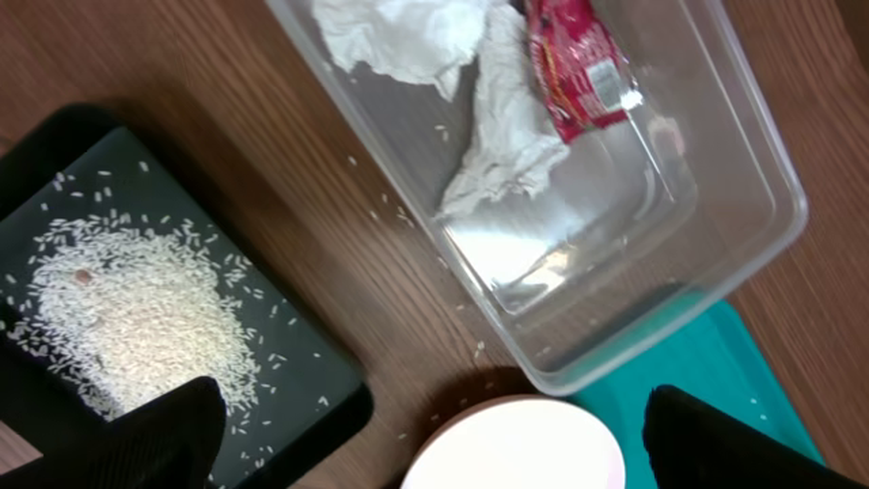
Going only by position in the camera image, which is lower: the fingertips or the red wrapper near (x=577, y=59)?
The fingertips.
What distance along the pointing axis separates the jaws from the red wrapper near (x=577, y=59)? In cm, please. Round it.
23 cm.
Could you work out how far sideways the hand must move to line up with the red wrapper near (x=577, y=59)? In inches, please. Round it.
Right 4 in.
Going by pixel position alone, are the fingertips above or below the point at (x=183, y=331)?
Below.
